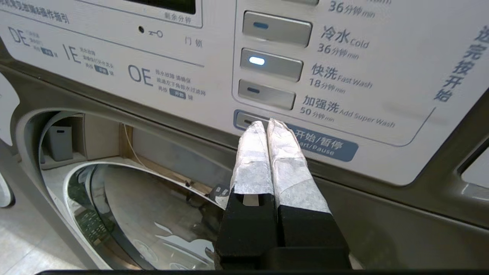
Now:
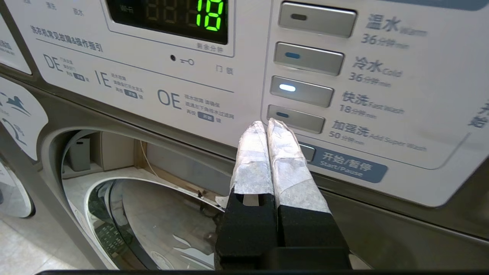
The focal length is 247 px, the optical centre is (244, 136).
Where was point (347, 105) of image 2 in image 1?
[317, 79]
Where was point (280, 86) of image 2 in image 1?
[250, 59]
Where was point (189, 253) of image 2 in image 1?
[172, 241]
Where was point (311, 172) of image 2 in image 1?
hidden
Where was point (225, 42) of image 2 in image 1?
[193, 12]
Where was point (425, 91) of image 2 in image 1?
[392, 63]
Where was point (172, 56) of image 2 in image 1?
[140, 28]
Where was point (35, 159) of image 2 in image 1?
[10, 144]
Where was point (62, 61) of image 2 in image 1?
[28, 34]
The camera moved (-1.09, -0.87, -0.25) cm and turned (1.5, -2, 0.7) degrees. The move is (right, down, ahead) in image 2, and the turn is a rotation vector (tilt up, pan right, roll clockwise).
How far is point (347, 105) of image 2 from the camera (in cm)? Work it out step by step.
In image 1: (317, 79)
Lens distortion: small
Corrected for the turn = (317, 79) rotated by (-1.5, 2, -0.7) degrees = (325, 84)
Shift in x = 325 - 347 = -22 px
Pixels from centre = 325 - 244 = 81 px
Depth = (focal length * move right - pixels from centre * move ahead) / shift = (247 * (-1.09) - 81 * (-0.25)) / (-22) = (-269.23 - (-20.25)) / (-22) = -248.98 / (-22) = 11.3 cm
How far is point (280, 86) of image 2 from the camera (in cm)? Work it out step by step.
In image 1: (250, 59)
Lens distortion: small
Corrected for the turn = (250, 59) rotated by (-1.5, 2, -0.7) degrees = (258, 66)
Shift in x = 258 - 280 = -22 px
Pixels from centre = 258 - 244 = 14 px
Depth = (focal length * move right - pixels from centre * move ahead) / shift = (247 * (-1.09) - 14 * (-0.25)) / (-22) = (-269.23 - (-3.5)) / (-22) = -265.73 / (-22) = 12.1 cm
